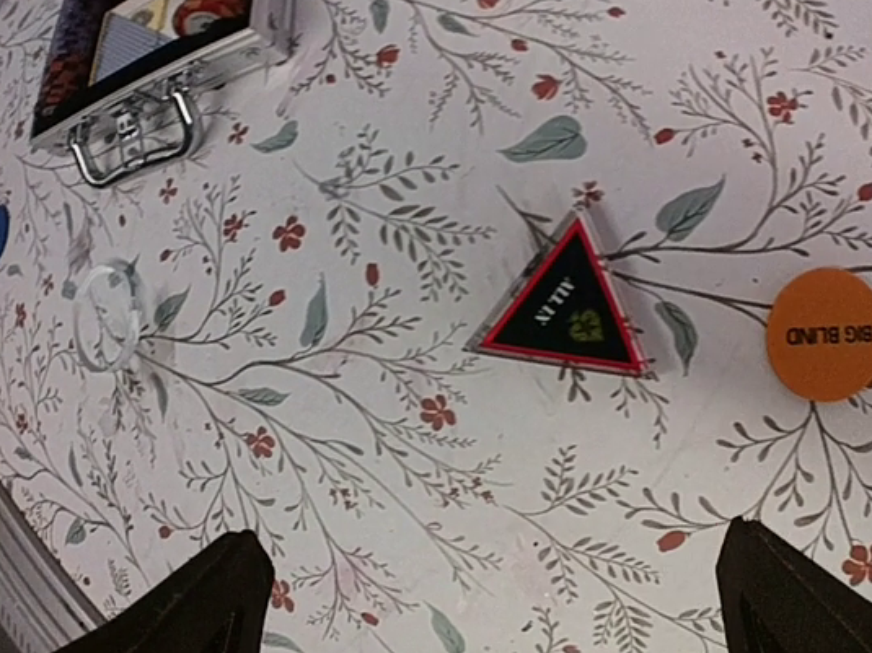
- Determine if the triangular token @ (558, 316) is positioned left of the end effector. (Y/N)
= N
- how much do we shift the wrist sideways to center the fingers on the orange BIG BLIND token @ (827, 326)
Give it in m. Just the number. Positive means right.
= 0.123
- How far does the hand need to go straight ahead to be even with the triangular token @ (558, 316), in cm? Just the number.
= 11.4
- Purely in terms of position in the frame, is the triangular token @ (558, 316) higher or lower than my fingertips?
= higher
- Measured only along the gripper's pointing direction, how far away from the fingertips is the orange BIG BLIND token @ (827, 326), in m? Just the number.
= 0.088
